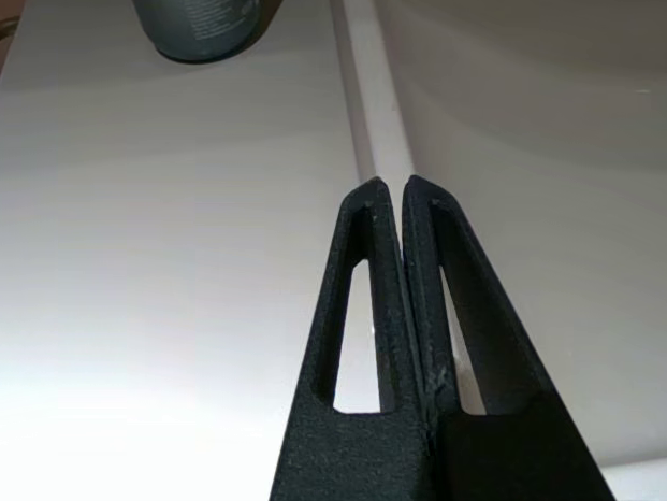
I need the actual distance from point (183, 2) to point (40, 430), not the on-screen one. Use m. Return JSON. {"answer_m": 0.252}
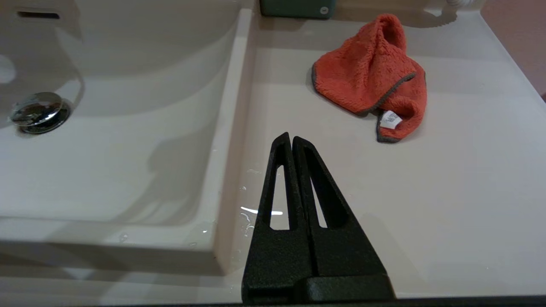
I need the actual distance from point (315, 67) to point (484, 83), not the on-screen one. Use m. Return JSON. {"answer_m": 0.211}
